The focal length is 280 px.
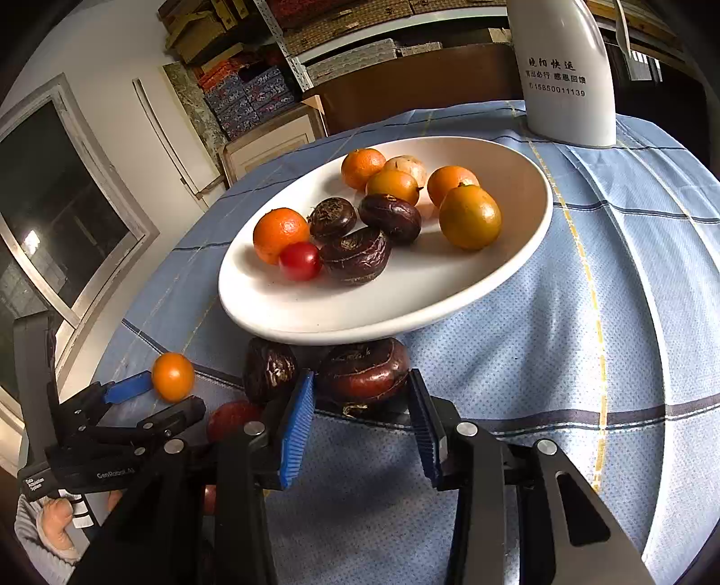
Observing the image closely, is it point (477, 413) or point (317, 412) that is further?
point (317, 412)

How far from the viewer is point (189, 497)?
0.051m

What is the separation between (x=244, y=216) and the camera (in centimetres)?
38.2

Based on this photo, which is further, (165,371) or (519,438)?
(165,371)

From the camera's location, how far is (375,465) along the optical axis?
109mm

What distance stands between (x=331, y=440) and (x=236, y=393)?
0.080 m

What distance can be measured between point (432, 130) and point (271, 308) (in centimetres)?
37.9

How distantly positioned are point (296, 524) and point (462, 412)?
9.5cm

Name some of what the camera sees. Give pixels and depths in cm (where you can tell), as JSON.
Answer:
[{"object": "white thermos jug", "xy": [563, 72]}, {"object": "dark brown fruit", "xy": [366, 370], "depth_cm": 11.0}, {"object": "white oval bowl", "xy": [518, 266], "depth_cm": 10.3}]

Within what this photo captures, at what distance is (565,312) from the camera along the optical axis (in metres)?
0.117

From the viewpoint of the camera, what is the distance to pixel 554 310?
0.398ft

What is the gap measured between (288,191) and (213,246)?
0.162m

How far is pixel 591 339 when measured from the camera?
0.336ft

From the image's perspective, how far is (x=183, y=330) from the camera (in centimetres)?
24.4

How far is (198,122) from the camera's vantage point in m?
1.069

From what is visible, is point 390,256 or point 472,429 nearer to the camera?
point 472,429

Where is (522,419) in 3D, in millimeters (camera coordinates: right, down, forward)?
(68, 48, 97)

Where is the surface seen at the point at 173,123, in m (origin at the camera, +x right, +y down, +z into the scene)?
(-0.972, -0.945, 0.937)
